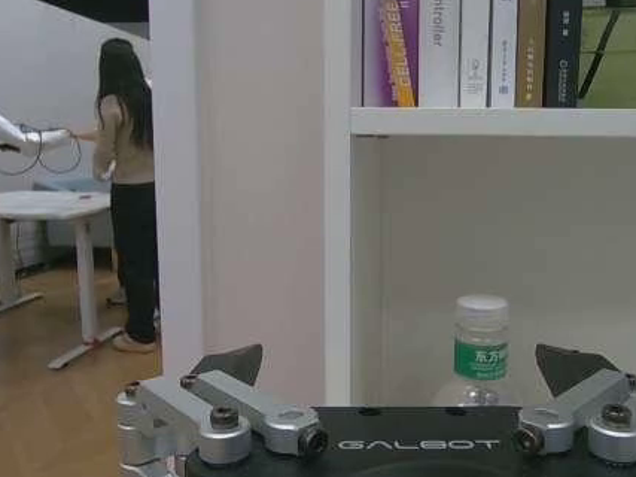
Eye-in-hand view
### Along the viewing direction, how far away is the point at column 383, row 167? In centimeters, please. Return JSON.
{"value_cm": 63.8}

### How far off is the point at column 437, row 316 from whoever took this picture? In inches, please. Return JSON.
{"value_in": 25.7}

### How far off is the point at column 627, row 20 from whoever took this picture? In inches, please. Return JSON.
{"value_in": 17.8}

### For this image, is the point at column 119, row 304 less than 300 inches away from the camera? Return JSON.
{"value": true}

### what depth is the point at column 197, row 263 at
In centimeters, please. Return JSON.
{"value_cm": 70.1}

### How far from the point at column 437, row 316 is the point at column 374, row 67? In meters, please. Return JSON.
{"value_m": 0.315}

